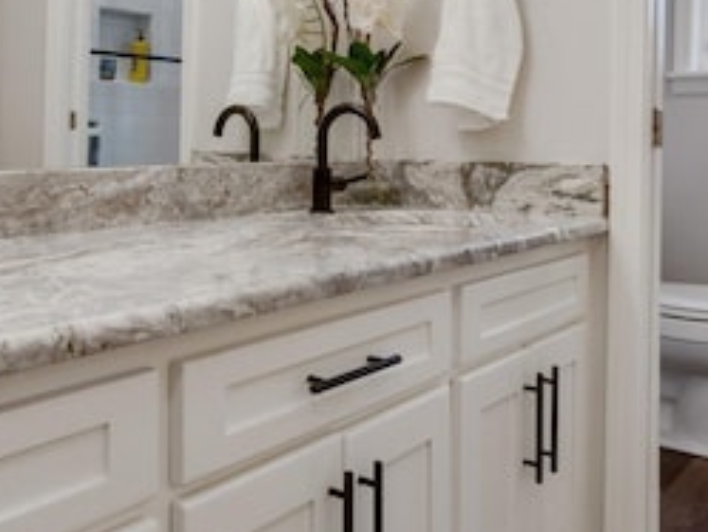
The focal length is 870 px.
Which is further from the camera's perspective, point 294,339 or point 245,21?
point 245,21

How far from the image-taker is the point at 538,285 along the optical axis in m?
1.59

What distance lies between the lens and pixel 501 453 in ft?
4.96

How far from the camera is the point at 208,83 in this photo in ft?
5.61

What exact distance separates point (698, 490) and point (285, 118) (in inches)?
57.9

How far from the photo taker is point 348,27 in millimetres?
1966

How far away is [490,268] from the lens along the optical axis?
4.64ft

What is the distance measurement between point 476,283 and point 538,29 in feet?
2.27

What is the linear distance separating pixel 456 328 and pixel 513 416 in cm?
27

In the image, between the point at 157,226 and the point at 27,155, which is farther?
the point at 157,226

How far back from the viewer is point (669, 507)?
2.40 meters

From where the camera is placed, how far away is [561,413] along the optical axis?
5.63 ft

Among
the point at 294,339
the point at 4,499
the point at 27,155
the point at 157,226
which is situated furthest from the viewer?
the point at 157,226

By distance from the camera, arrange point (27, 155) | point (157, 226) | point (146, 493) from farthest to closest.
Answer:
1. point (157, 226)
2. point (27, 155)
3. point (146, 493)

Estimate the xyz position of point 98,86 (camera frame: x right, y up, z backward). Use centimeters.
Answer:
(-44, 31, -142)

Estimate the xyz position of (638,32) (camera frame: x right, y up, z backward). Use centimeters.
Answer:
(53, 45, -170)

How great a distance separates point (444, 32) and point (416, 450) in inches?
37.0

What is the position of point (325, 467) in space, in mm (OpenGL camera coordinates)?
(-40, -232, -1075)

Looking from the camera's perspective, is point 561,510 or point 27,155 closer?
point 27,155

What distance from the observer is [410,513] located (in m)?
1.25

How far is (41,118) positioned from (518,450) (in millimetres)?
965

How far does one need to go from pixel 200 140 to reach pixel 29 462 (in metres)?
1.08

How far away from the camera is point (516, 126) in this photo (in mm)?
1868
